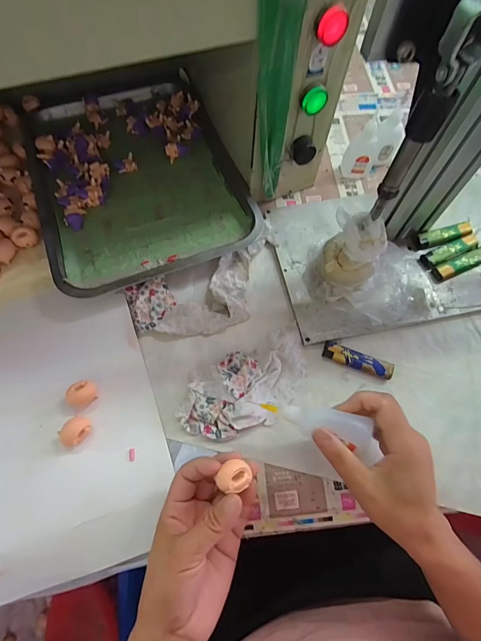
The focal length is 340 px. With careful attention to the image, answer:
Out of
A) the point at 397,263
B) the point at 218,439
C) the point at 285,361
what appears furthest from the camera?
the point at 397,263

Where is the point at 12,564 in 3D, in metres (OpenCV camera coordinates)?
(-0.213, 0.228, 0.320)

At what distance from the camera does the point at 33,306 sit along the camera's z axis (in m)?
0.408

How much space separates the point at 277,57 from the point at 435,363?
1.183ft

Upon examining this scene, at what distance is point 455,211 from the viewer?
0.479m

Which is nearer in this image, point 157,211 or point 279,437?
point 279,437

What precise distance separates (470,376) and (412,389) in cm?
7.4

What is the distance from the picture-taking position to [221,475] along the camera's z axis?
28.4cm

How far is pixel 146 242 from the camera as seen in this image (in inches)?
17.25

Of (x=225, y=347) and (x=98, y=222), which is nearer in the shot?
(x=225, y=347)

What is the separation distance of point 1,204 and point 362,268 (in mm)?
457

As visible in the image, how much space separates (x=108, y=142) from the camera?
1.650 feet

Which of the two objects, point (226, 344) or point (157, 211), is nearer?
point (226, 344)

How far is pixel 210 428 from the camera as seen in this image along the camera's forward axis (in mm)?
363

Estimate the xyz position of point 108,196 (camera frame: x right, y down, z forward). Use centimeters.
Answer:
(-18.0, -16.9, 46.5)

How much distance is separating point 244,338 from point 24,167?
387 mm

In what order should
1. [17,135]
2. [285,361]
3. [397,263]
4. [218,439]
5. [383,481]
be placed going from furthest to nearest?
[17,135], [397,263], [285,361], [218,439], [383,481]

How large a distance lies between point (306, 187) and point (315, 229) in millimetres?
81

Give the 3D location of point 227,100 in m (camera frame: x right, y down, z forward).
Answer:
(-0.020, -0.328, 0.509)

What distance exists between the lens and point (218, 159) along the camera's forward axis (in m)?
0.484

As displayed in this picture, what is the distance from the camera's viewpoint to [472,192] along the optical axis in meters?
0.488

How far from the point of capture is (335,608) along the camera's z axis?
37.3cm
